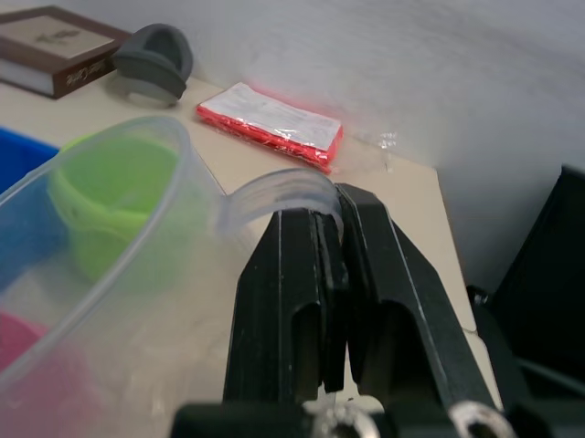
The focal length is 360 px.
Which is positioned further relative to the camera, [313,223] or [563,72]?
[563,72]

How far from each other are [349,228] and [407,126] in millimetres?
648

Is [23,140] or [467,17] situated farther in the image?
[467,17]

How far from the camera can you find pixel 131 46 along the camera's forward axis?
1.613ft

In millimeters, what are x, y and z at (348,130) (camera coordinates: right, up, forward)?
(107, 162, 683)

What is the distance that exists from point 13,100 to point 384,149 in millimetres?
584

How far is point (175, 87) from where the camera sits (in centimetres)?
52.1

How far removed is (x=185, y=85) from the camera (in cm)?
52.8

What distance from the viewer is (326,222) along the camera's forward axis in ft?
0.244

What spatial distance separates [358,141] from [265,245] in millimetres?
632

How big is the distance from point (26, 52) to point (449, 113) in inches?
25.98

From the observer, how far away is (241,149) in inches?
20.82

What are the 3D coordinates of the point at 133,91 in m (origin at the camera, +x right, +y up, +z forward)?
(-0.233, 0.183, 0.522)

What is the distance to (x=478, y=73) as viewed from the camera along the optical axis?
601mm

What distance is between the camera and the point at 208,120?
0.555 metres

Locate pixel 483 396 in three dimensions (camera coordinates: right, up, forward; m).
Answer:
(0.031, -0.029, 0.056)

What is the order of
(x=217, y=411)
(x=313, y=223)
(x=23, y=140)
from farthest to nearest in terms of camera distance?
(x=23, y=140) → (x=313, y=223) → (x=217, y=411)

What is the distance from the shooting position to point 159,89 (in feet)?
1.714

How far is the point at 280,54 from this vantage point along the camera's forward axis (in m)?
0.642

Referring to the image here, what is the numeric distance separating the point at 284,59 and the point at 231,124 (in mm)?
194

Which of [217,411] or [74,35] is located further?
[74,35]

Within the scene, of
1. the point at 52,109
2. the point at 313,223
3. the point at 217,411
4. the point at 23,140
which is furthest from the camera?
the point at 52,109

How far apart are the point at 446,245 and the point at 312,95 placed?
0.362m
